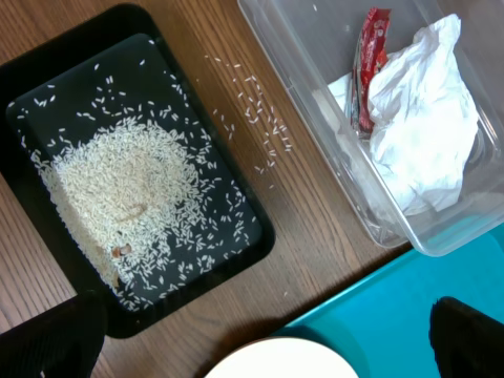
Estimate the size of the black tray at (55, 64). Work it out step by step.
Physical size ≈ 28.7 cm
Opposite edges: (44, 44), (195, 298)
Size in pixels = √((195 - 44)² + (298 - 44)²) = 295 px
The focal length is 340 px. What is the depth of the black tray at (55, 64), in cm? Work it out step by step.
Distance from the camera = focal length · physical size / size in pixels = 340 · 28.7 / 295 = 33.1 cm
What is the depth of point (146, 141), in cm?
34.6
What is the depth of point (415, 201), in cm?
35.7
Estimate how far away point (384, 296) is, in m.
0.372
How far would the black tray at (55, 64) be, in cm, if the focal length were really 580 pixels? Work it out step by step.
Distance from the camera = focal length · physical size / size in pixels = 580 · 28.7 / 295 = 56.4 cm
